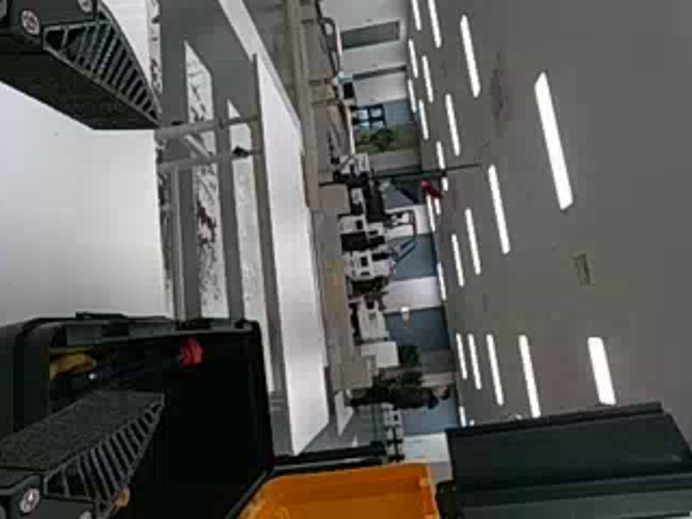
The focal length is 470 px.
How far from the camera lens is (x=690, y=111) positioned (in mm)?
2519

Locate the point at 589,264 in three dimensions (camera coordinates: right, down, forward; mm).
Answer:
(2061, 46, 4027)

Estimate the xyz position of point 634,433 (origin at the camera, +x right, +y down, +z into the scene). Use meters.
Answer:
(0.925, 0.559, 1.522)

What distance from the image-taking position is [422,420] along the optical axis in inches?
439.11

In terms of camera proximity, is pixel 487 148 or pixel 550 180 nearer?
pixel 550 180

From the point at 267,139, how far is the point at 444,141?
7199 millimetres

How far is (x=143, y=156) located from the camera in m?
0.634

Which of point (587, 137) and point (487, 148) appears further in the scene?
point (487, 148)

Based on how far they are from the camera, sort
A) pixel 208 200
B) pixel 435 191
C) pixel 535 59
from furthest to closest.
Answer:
pixel 435 191, pixel 535 59, pixel 208 200

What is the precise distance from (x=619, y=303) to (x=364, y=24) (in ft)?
21.118

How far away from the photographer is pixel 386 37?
8.115 m

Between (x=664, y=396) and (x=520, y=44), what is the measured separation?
139.71 inches

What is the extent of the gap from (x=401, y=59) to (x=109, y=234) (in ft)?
28.130

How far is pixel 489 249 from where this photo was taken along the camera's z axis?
24.306 feet

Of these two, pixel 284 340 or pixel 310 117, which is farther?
pixel 310 117

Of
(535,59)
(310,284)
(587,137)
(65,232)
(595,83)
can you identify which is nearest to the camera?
(65,232)

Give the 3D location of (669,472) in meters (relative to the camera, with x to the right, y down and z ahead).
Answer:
(0.969, 0.640, 1.426)

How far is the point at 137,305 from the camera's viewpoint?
56.9cm

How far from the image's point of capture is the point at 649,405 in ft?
5.156

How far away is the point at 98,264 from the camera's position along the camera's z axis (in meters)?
0.503

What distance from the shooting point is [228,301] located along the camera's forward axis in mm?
2952

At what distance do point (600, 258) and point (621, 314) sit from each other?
0.480 metres

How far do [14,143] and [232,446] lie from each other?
37.9 centimetres
